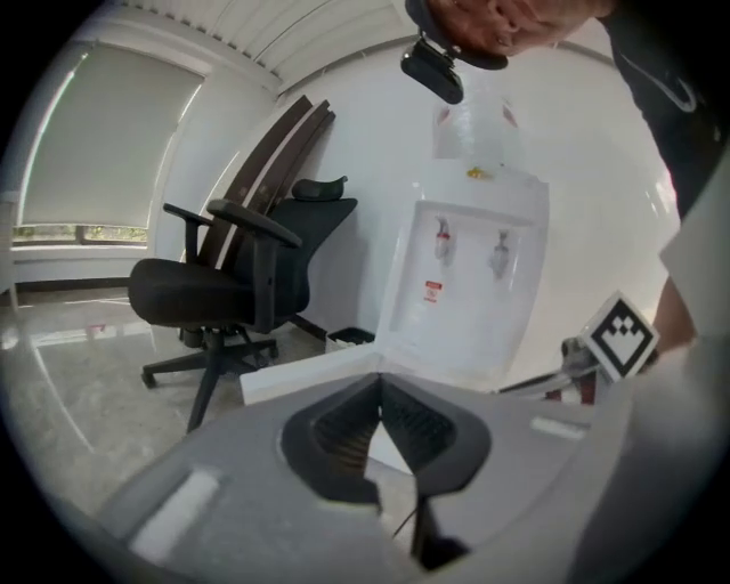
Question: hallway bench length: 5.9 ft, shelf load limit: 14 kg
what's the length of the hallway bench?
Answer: 5.9 ft

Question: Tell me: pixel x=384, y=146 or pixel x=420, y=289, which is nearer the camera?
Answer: Pixel x=420, y=289.

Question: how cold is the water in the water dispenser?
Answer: i can't tell the water's temperature from a photo.

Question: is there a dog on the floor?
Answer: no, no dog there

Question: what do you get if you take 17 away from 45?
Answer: 28

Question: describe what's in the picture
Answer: a fisheye view past a gripper's dark jaws shows a white water dispenser, a black office chair, a window with its blind down, and part of a person at the upper right.

